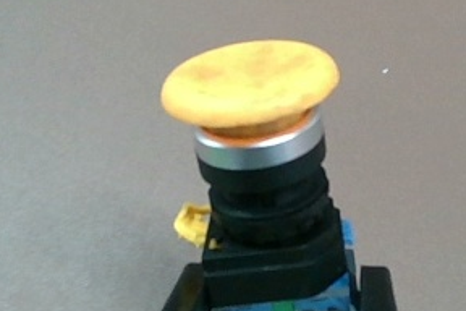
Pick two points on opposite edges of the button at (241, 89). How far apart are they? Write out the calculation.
Physical span: about 3.6 cm
Edge pixels: (169, 113), (334, 60)
Span in pixels = sqrt((334 - 169)^2 + (113 - 60)^2) = 173 px
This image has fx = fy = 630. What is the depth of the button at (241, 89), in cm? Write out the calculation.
Distance from the camera = focal length * physical span / span in pixels = 630 * 3.6 / 173 = 13.1 cm
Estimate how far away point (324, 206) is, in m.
0.141
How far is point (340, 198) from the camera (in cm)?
25.3
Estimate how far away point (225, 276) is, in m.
0.137
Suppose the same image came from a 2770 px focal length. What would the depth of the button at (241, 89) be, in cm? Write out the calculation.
Distance from the camera = focal length * physical span / span in pixels = 2770 * 3.6 / 173 = 57.6 cm
